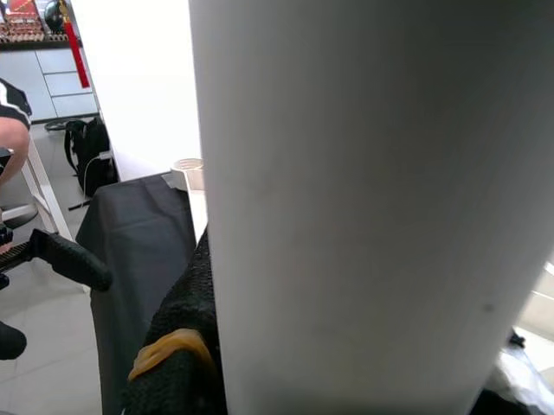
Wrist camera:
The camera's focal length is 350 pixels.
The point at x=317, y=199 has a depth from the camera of 5.2 cm.
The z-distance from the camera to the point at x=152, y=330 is 6.7 cm.
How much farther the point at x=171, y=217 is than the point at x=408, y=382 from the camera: 44.2 cm.
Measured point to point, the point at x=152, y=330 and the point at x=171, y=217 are 45.8 cm apart.
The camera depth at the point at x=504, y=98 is 4.6 cm.
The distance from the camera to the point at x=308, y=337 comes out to 6.1 cm.
